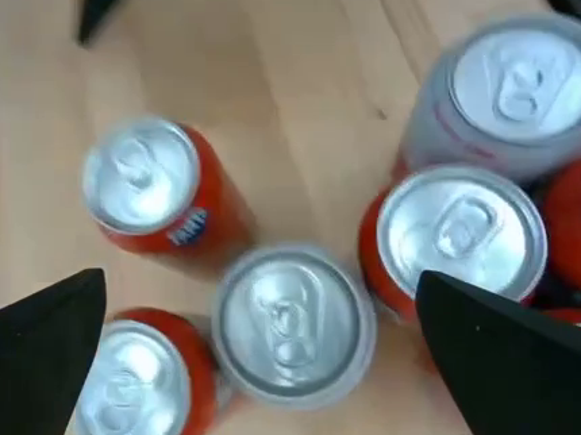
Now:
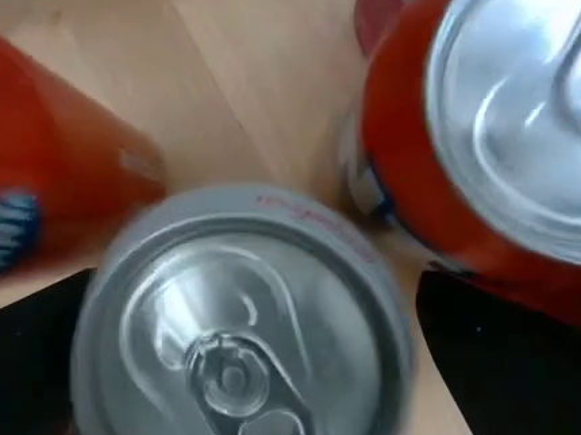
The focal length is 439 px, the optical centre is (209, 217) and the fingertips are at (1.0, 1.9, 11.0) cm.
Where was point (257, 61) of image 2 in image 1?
[331, 176]
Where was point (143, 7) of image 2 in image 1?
[262, 130]
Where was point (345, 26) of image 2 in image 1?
[390, 170]
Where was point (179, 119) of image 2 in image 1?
[272, 200]
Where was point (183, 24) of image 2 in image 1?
[286, 145]
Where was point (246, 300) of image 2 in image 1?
[303, 289]
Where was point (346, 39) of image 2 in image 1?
[388, 176]
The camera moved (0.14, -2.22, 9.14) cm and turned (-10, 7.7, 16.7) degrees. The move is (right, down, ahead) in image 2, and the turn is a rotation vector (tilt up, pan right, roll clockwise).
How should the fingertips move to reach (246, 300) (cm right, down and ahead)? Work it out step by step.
Same point in image 1: (303, 289)
Lens distortion: small
With the camera's turn undone = (303, 289) rotated by (10, -7.7, -16.7) degrees = (248, 191)
Shift in y = 191 - 300 = -109 px
Pixels from centre = 191 - 217 = -26 px
Depth = (focal length * move down - pixels from centre * move ahead) / shift = (439 * (-2.22) - (-26) * 9.14) / (-109) = (-974.58 - (-237.64)) / (-109) = -736.94 / (-109) = 6.8 cm
Right of the camera = (x - centre x) * depth / focal length = (246 - 209) * 6.8 / 439 = 0.6 cm
Down from the camera = (y - centre y) * depth / focal length = (300 - 217) * 6.8 / 439 = 1.3 cm
Offset = (right, down, depth) - fingertips = (0.6, 1.3, 6.8) - (1.0, 1.9, 11.0) = (-0.4, -0.6, -4.2) cm
Between the fingers? no
